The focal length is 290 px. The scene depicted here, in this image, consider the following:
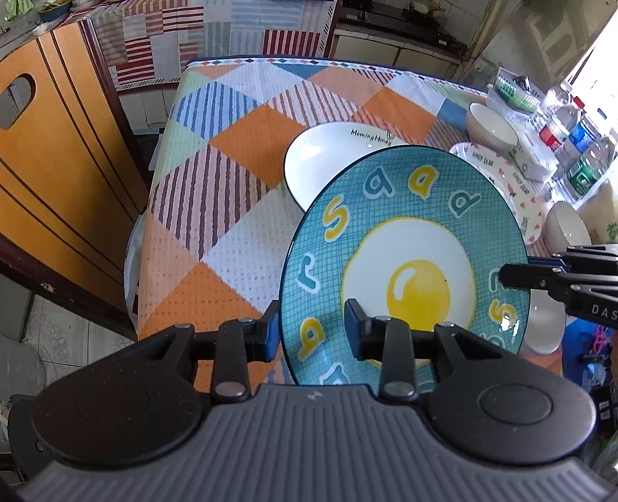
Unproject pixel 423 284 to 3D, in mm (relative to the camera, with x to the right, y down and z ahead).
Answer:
(75, 31, 184)

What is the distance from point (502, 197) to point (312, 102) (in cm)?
35.7

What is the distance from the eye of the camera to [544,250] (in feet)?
1.226

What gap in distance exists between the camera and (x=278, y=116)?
1.350ft

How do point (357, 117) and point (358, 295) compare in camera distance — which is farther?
point (357, 117)

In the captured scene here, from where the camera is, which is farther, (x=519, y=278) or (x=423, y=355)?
(x=519, y=278)

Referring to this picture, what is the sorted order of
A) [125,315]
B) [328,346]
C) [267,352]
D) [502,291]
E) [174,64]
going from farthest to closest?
[174,64]
[125,315]
[502,291]
[328,346]
[267,352]

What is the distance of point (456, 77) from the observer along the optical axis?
1283mm

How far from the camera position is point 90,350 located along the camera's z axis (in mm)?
790

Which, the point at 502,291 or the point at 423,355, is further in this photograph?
the point at 502,291

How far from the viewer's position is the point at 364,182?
0.542 ft

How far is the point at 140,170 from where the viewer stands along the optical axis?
54.6 centimetres

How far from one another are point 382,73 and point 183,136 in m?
0.449

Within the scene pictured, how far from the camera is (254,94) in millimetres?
434

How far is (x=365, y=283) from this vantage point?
0.562 feet

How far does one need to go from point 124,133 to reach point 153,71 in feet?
2.836

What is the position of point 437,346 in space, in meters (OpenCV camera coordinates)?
(0.043, 0.037, 0.087)

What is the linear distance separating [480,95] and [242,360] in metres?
0.856

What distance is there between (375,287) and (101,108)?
533 millimetres

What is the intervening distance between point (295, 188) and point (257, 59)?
0.386 meters

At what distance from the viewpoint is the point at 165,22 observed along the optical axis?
83.2cm

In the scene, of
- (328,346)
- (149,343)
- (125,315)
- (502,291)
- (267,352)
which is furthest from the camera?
(125,315)

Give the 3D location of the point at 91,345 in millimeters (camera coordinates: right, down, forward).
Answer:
(-843, 409, 799)
